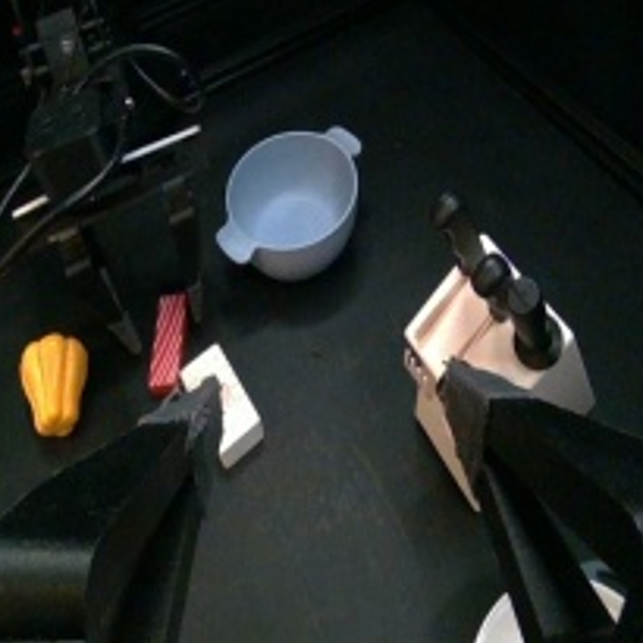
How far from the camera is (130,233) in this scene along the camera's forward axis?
1.750ft

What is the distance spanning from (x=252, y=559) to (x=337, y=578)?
0.207ft

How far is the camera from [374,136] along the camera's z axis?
59.7 centimetres

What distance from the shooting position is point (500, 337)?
1.051ft

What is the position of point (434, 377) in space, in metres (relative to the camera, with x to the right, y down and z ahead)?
(0.076, 0.028, 0.332)

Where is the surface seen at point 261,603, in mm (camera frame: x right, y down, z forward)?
(-42, 149, 343)

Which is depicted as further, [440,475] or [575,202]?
[575,202]

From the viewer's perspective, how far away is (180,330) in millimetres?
450

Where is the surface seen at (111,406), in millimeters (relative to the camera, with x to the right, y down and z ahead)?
(-191, 58, 441)

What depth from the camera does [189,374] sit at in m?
0.419

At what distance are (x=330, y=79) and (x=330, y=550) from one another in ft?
1.563

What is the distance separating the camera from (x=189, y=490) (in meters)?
0.099

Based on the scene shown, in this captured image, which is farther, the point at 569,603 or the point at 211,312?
the point at 211,312

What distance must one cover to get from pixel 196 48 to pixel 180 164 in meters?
0.399

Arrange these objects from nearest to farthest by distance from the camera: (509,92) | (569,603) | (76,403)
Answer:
(569,603)
(76,403)
(509,92)

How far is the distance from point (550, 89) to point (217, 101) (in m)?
0.415

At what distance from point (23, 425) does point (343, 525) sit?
0.300m

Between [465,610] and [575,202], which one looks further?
[575,202]

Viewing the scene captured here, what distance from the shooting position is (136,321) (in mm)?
483

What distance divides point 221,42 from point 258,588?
586 mm

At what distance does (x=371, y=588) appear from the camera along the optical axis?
1.127 feet

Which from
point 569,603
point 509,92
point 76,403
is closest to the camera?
point 569,603

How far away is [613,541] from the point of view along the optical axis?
2.43 inches
